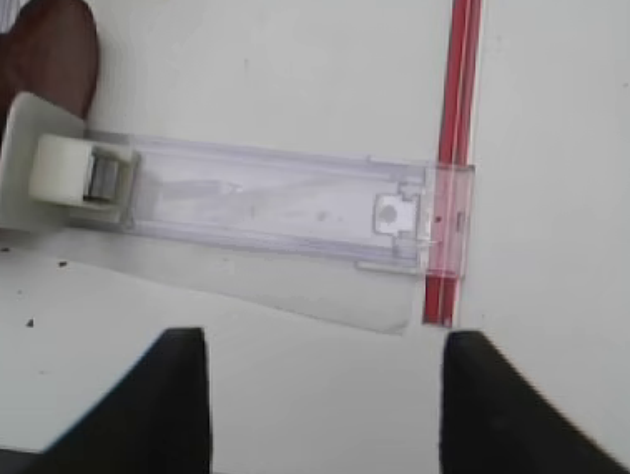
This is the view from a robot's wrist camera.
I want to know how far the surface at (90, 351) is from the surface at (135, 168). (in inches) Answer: approximately 2.5 inches
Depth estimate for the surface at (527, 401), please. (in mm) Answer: approximately 96 millimeters
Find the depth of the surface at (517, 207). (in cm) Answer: approximately 27.7 centimeters
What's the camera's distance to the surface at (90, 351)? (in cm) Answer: approximately 28.3 centimeters
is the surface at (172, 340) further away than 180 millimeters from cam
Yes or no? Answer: no
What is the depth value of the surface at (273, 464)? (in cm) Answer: approximately 27.8 centimeters
